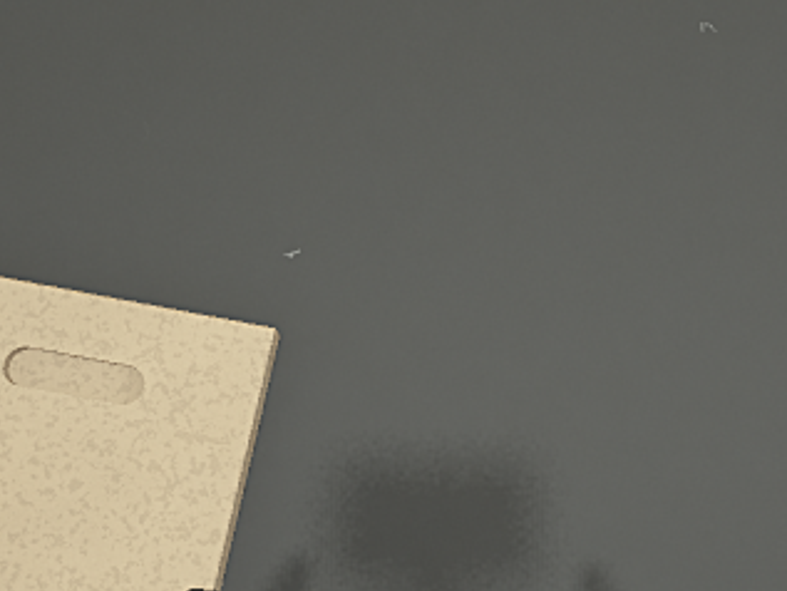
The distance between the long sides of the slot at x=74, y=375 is 0.01 m.
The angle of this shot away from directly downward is 13°.
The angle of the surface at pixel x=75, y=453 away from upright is 90°.
